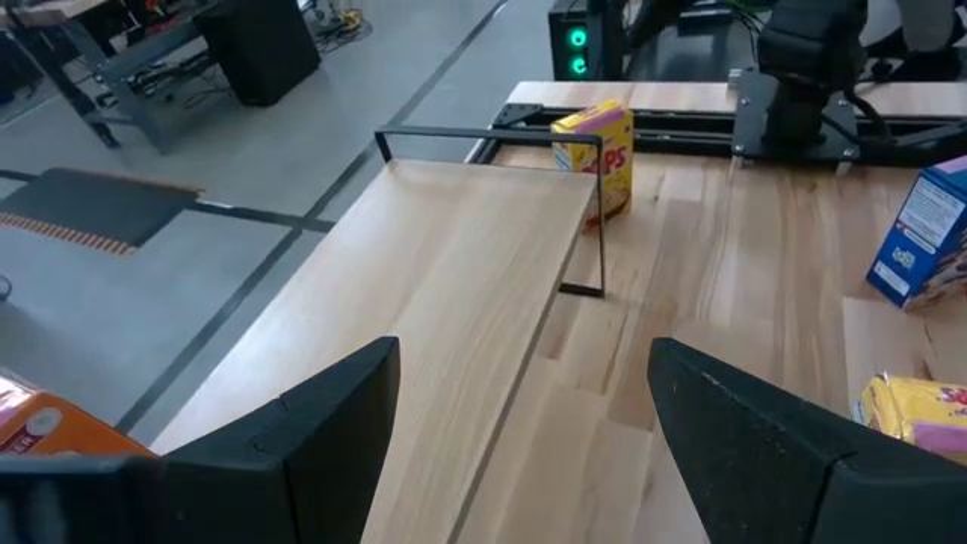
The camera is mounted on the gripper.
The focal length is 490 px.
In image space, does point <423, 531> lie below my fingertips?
Yes.
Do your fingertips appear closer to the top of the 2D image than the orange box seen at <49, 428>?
Yes.
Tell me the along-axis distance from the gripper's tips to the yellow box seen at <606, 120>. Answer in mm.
Approximately 406 mm.
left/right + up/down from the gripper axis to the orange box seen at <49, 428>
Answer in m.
The gripper should go 0.166 m to the left and 0.055 m down.
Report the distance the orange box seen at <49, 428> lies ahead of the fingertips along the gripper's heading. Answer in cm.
4.7 cm or so.
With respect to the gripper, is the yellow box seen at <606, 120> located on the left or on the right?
Should be right.
